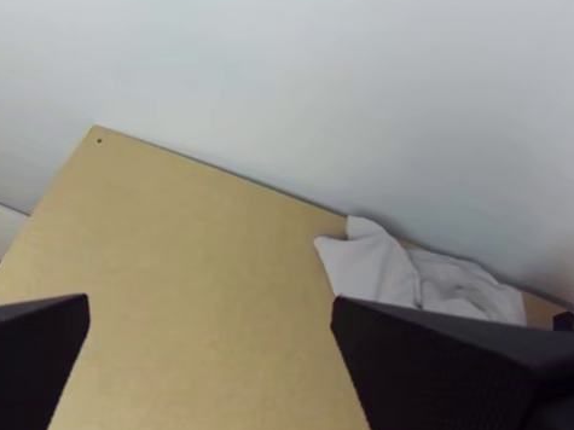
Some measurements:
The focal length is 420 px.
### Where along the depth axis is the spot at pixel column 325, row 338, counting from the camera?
That's 49.7 cm.

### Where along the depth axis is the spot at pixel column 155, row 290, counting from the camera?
That's 45.1 cm.

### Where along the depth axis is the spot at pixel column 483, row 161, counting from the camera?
That's 52.4 cm.

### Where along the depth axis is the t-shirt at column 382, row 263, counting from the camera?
That's 56.2 cm.

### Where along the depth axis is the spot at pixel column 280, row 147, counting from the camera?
That's 55.8 cm.

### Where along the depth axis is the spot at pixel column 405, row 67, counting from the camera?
That's 43.8 cm.

